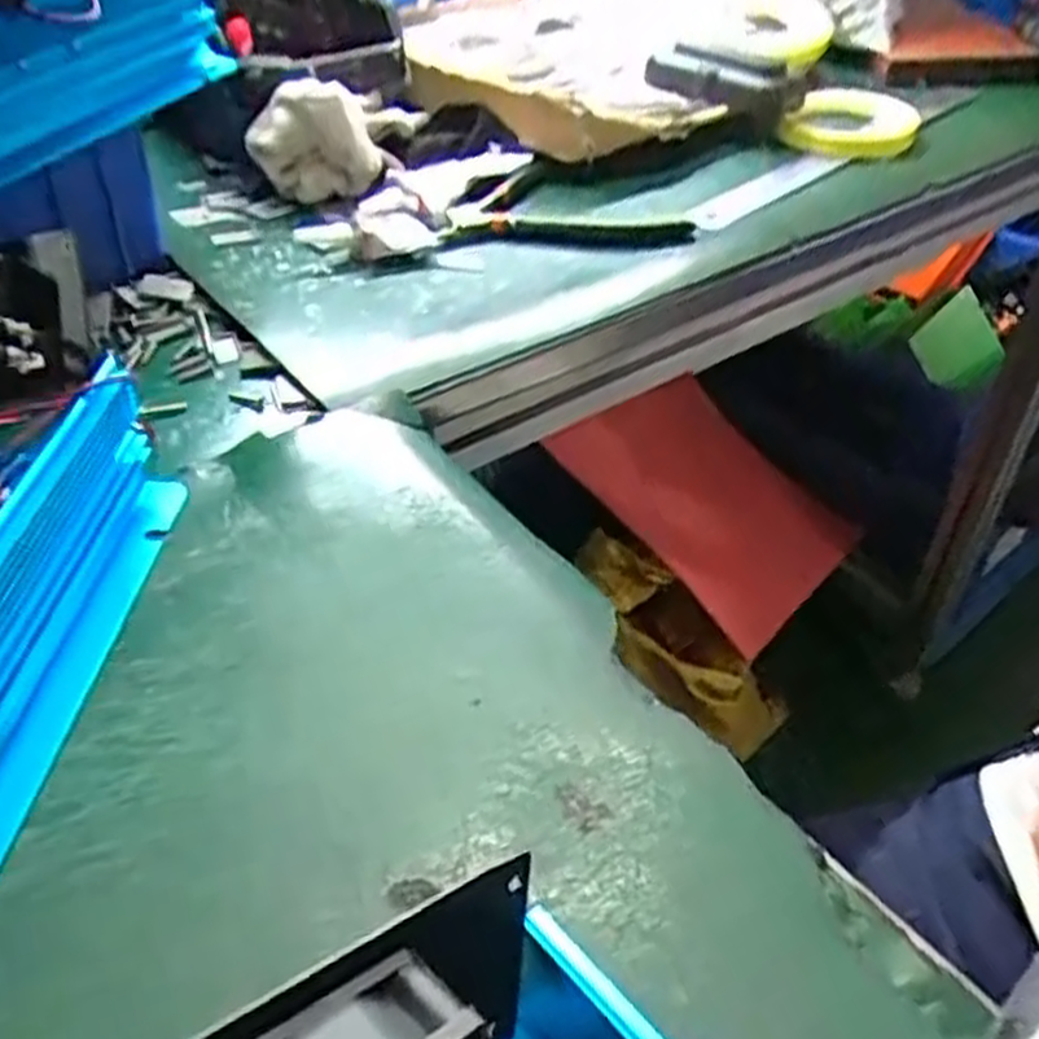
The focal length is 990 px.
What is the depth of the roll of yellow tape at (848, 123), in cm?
65.0
